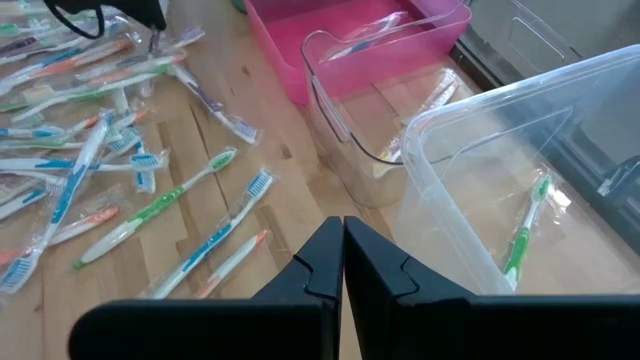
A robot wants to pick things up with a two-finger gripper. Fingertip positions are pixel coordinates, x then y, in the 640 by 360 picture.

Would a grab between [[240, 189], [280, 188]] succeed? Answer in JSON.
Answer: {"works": true}

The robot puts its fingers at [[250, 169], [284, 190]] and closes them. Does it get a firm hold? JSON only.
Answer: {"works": true}

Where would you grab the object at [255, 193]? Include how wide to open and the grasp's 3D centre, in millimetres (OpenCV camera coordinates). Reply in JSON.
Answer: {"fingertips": [[245, 180], [275, 197]], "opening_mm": 39, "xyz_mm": [-61, 11, 346]}

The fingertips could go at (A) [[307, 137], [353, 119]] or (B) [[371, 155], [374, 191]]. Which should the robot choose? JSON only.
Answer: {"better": "A", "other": "blocked"}

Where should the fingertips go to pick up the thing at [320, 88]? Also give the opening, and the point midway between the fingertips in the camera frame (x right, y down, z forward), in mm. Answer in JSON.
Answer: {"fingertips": [[312, 135], [349, 122]], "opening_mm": 39, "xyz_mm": [13, -47, 309]}

